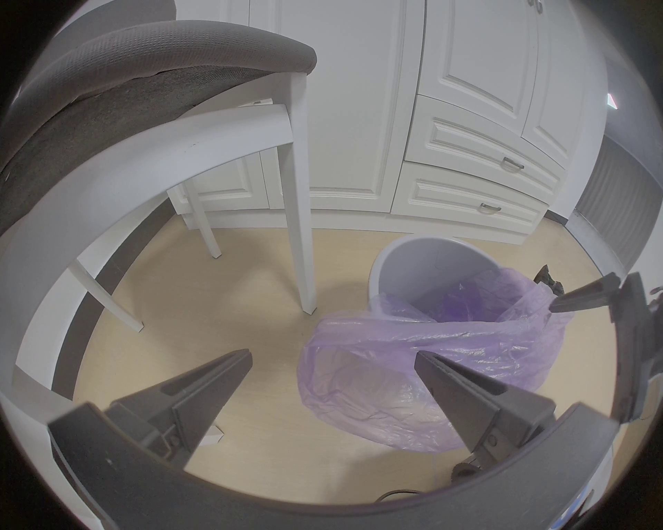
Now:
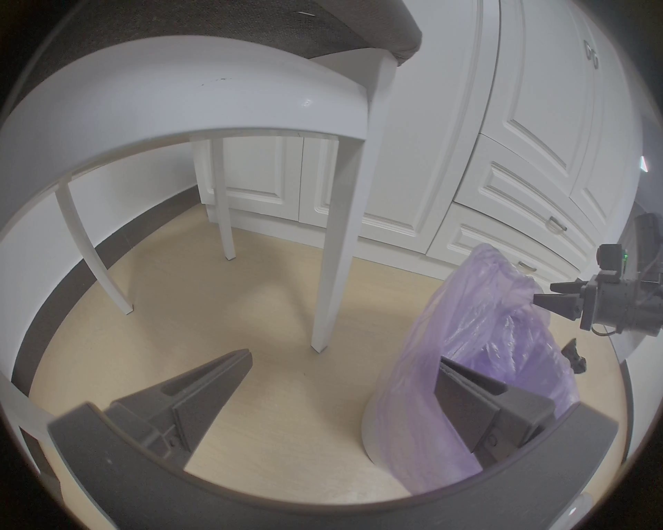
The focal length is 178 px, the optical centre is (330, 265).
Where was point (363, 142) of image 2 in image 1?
[291, 144]
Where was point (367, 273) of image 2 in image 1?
[341, 240]
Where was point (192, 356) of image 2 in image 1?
[206, 346]
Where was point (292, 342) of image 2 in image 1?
[287, 311]
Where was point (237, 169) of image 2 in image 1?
[203, 175]
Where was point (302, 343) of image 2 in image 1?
[295, 310]
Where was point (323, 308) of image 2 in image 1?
[301, 273]
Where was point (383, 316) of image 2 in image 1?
[361, 273]
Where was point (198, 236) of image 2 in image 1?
[182, 245]
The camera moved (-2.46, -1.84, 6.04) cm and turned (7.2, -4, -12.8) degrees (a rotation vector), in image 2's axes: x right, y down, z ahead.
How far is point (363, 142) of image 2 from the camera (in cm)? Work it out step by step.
Match in image 1: (291, 144)
Lens distortion: too large to triangulate
Depth ≈ 11.1 cm
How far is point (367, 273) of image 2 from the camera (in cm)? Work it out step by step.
Match in image 1: (341, 240)
Lens distortion: small
Corrected for the turn = (341, 240) rotated by (-7.2, 4, 12.8) degrees = (356, 267)
Parallax in x = 356 - 367 = -11 px
Pixels from centre = 356 - 330 = 26 px
Depth = (focal length · move right - pixels from centre · move ahead) / parallax = (178 · (-2.46) - 26 · 6.04) / (-11) = (-437.88 - 157.04) / (-11) = -594.92 / (-11) = 54.1 cm
